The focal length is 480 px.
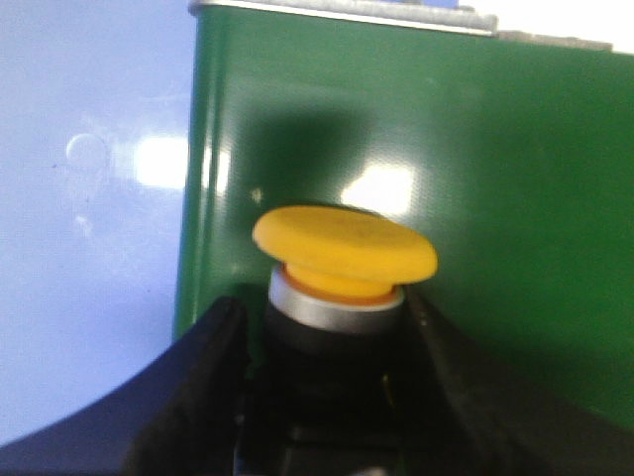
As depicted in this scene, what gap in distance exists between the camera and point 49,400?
0.202 m

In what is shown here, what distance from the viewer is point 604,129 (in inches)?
5.26

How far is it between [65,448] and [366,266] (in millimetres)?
62

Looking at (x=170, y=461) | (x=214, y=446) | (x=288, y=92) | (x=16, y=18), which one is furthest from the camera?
(x=16, y=18)

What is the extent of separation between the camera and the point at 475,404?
7.5cm

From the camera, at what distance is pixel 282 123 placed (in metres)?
0.131

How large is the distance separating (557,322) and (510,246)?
0.084ft

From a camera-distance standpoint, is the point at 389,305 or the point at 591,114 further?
the point at 591,114

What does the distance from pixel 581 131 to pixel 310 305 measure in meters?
0.090

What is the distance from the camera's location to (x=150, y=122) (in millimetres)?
194

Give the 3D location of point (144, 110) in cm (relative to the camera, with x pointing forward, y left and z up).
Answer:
(19.4, 6.9, 4.2)

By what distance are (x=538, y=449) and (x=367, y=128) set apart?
89 mm

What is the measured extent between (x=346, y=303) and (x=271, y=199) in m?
0.042

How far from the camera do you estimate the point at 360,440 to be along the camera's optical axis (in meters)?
0.104

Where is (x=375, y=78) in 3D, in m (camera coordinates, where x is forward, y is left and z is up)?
(0.131, -0.016, 0.037)

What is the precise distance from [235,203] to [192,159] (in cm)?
1.8

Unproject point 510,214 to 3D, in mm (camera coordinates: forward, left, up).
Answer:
(135, -53, 0)

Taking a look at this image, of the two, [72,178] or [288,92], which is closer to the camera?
[288,92]

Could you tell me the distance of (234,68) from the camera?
0.129m

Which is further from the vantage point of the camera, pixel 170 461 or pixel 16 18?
pixel 16 18

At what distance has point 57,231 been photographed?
19.7 centimetres

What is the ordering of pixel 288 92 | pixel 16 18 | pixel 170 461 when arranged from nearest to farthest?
pixel 170 461, pixel 288 92, pixel 16 18

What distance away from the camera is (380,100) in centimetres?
13.1
